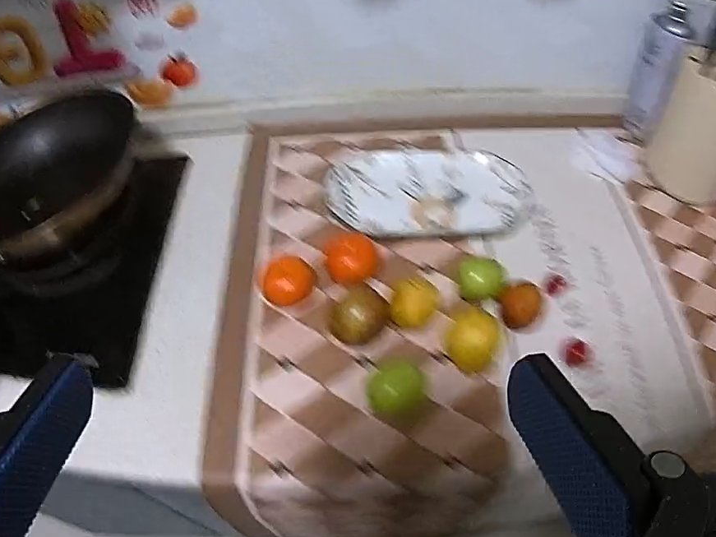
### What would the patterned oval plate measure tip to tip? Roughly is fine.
29 centimetres

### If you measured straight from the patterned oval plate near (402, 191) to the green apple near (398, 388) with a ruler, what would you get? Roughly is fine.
31 centimetres

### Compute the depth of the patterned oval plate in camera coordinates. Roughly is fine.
69 centimetres

